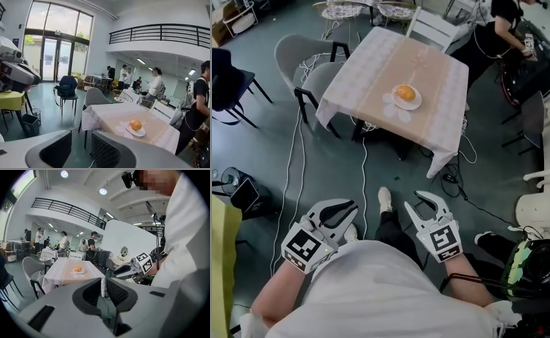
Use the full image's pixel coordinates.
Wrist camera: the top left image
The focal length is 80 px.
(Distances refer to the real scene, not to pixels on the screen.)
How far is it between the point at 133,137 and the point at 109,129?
0.159 metres

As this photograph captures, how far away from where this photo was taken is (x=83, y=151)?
0.846 meters

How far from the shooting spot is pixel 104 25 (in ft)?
15.006

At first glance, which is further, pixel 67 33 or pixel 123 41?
pixel 123 41

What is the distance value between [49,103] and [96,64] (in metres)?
3.768

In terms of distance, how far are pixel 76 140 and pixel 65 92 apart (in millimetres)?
975

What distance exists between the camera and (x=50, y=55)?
3152 mm

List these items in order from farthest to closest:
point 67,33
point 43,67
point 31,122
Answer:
point 67,33, point 43,67, point 31,122

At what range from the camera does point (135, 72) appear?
7794mm

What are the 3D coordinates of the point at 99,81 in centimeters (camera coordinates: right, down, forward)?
(-26.5, -13.2, 393.6)

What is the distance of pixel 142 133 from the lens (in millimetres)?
457

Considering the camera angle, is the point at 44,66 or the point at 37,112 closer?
the point at 37,112

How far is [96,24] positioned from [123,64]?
3.585m

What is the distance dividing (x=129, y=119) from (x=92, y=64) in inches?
173.66

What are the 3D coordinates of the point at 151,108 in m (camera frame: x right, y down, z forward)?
(0.779, 0.374, 1.183)

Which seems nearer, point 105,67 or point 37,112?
point 37,112

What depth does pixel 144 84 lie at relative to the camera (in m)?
7.127

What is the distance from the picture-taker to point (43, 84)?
2.914 m

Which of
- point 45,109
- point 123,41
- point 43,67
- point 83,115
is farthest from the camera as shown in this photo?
point 123,41

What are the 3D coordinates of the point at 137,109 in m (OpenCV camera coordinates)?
(0.392, 0.287, 0.890)

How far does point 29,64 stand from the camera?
248.8cm

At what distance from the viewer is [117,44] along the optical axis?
4468mm

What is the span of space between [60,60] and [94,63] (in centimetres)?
207.7
